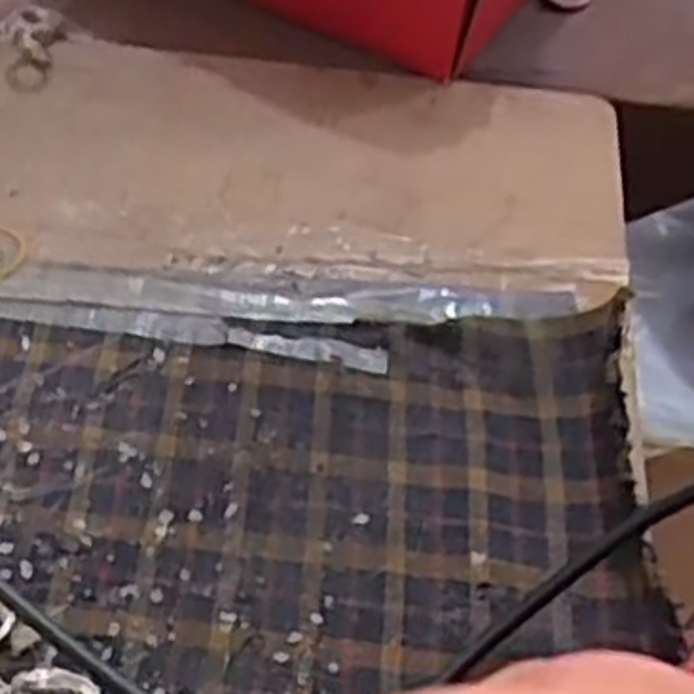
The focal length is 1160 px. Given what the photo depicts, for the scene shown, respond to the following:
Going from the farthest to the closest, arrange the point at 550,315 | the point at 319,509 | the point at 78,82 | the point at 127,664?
1. the point at 78,82
2. the point at 550,315
3. the point at 319,509
4. the point at 127,664

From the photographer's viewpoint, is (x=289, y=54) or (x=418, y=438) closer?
(x=418, y=438)

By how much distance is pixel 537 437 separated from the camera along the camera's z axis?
37.1 cm

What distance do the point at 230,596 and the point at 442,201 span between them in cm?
17.7

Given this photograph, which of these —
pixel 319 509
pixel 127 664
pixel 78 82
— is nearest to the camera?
pixel 127 664

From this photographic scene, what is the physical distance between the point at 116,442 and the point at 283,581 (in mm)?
68

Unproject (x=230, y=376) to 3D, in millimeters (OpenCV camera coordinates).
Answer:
(-38, 9, 374)

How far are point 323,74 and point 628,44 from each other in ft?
0.402

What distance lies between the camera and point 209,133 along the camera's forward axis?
1.446 ft

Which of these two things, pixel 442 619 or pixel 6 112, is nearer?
pixel 442 619

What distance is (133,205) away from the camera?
0.416 m

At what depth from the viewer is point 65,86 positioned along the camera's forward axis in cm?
44.7

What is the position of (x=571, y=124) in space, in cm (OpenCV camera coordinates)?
(8.5, -8.6, 46.9)

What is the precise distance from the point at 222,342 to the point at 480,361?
0.084 m

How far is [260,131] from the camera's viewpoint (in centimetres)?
44.4

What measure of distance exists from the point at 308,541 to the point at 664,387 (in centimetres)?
43.9

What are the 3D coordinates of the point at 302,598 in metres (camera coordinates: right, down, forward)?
(-0.013, 0.071, 0.328)

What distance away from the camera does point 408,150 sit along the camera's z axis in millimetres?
448

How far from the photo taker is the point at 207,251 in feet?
1.342

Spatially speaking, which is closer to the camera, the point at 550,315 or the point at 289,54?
the point at 550,315

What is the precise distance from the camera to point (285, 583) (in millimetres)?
331

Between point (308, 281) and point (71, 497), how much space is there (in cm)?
11.6

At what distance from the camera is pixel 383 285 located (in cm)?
40.5
